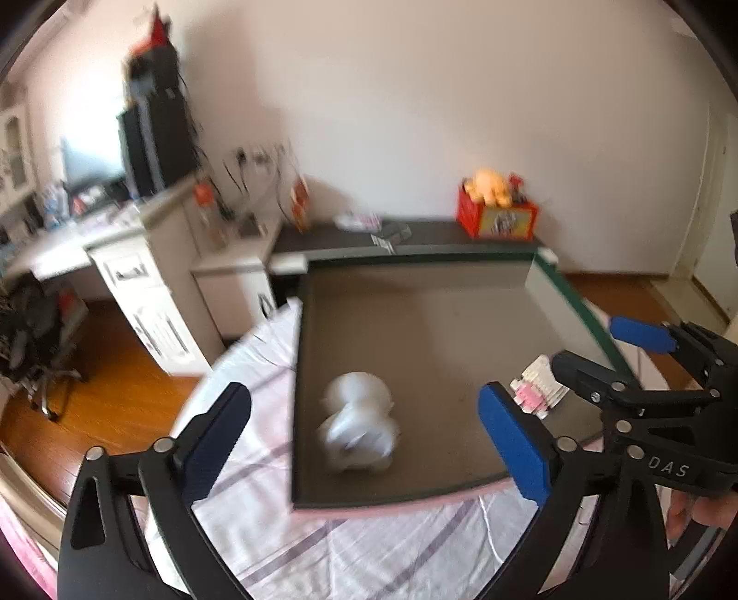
Question: I'd like the distance from the camera to the surface at [489, 456].
Answer: 17.1 cm.

Question: Estimate how far from the lens the surface at [573, 249] is.
Answer: 136.1 cm.

Question: I want to know how far the surface at [239, 265] is from the camera.
Answer: 89.2 cm.

Question: Roughly how far is the surface at [454, 343] from the surface at [139, 177] in the actual scene?
Answer: 104.0 cm.

Question: Estimate the true distance between the surface at [198, 393] and the surface at [441, 180].
Answer: 118.5 cm.

Question: What distance separates the surface at [573, 249] from the surface at [489, 456]?
Answer: 174.7 cm.

